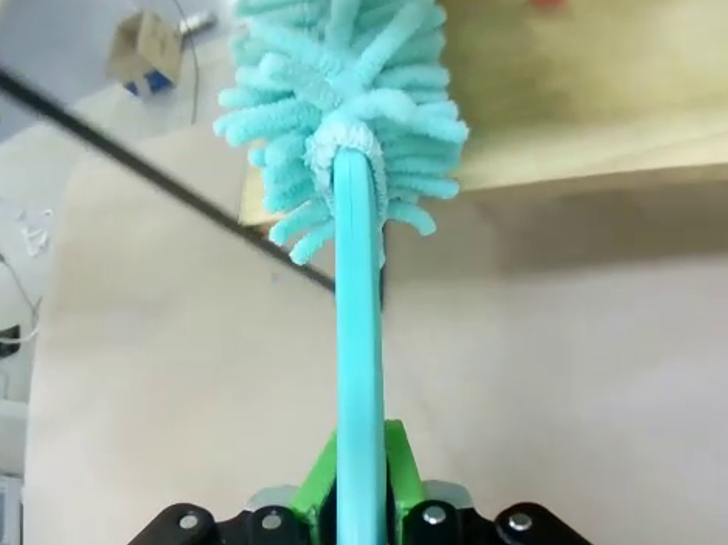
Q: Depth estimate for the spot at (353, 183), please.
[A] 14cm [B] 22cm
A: [A] 14cm
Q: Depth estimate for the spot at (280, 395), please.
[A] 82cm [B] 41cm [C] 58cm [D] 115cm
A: [B] 41cm
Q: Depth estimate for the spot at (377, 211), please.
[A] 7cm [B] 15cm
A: [B] 15cm
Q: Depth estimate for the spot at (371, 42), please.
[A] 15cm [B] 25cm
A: [A] 15cm
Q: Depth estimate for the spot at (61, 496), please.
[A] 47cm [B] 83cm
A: [A] 47cm
